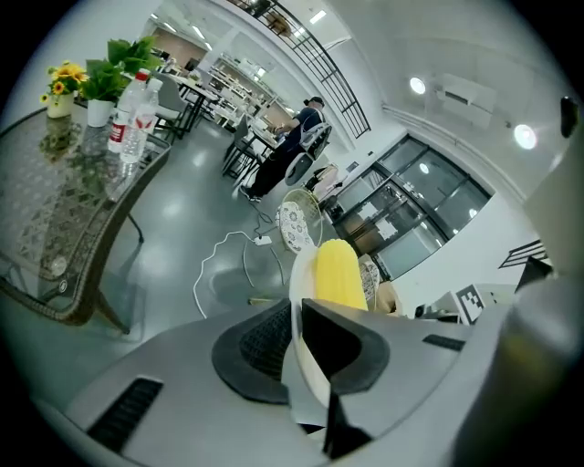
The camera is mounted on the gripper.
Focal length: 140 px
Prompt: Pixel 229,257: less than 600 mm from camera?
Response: nope

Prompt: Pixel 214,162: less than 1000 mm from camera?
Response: nope

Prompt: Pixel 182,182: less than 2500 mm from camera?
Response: yep

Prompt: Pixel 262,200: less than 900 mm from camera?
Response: nope

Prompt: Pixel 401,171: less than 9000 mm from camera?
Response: yep

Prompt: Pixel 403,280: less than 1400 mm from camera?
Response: nope

